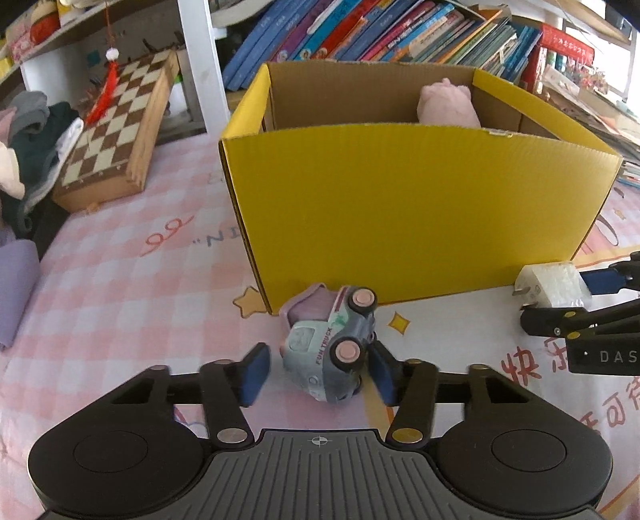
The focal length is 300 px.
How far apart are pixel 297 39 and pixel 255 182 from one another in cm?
45.2

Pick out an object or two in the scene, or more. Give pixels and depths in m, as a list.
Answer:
- yellow box (400, 208): 0.131 m
- grey toy truck (329, 348): 0.128 m
- folded chessboard (116, 128): 0.293 m

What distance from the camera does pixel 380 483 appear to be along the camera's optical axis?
0.150 ft

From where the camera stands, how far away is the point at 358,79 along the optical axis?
0.26 meters

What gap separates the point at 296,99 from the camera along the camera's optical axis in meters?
0.27

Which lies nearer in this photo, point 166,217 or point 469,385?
point 469,385

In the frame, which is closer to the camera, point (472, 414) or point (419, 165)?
point (472, 414)

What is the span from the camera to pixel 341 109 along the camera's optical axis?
11.02 inches

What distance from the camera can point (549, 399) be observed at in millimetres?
135

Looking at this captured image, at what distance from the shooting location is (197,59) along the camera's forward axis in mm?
324

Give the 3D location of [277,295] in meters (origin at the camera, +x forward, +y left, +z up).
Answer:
(0.173, 0.025, -0.012)

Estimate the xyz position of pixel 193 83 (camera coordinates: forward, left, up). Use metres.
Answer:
(0.410, 0.225, 0.338)

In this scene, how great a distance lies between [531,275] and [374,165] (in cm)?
14.3

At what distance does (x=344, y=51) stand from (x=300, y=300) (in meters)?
0.48

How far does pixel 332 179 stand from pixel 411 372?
80 mm

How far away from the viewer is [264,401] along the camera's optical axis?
15.3cm

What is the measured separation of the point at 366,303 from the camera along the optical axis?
14.1 centimetres

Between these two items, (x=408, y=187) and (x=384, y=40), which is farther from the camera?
(x=384, y=40)
